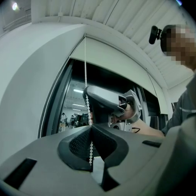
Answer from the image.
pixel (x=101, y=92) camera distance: 13 cm
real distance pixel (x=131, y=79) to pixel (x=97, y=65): 43 cm
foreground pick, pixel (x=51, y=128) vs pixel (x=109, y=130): pixel (x=109, y=130)
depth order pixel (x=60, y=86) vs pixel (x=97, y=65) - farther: pixel (x=97, y=65)
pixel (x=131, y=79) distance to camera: 63 cm
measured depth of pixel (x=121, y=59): 76 cm
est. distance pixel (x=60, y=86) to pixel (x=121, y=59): 91 cm
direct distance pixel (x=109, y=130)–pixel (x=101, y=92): 8 cm
